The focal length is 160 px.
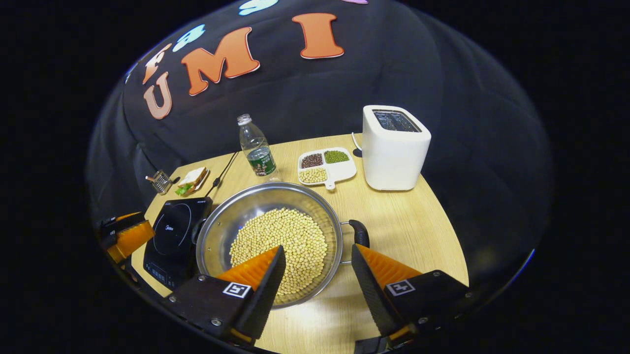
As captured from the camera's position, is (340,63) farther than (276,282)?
Yes

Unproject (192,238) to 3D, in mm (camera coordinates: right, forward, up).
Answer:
(-269, 247, -144)

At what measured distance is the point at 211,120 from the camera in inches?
22.27

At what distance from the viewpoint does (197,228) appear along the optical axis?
0.27 m

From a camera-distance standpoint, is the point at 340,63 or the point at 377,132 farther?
the point at 340,63

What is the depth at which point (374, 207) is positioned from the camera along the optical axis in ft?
1.02

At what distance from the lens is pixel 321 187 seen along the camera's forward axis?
38.2 centimetres

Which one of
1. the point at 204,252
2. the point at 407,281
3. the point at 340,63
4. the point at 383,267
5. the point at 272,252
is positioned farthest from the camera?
the point at 340,63

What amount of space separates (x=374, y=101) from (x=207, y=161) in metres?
0.82

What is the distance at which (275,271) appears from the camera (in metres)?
0.10

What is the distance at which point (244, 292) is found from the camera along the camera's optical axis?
60 mm

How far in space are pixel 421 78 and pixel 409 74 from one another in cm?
6.2

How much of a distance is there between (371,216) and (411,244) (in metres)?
0.10

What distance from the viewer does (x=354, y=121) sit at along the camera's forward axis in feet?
2.09

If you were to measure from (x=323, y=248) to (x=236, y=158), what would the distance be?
54.1 centimetres

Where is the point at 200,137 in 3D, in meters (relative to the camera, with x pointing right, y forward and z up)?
(-0.579, 0.615, 0.246)

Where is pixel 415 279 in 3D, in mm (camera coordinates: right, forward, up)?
(58, 62, -65)

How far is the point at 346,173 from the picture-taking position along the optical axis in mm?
389

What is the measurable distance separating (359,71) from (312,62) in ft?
0.61

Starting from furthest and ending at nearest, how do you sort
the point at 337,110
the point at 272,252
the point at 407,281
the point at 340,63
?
the point at 337,110
the point at 340,63
the point at 272,252
the point at 407,281

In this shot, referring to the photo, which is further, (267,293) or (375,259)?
(375,259)

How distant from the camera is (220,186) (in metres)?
0.46

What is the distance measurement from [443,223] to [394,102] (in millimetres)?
576
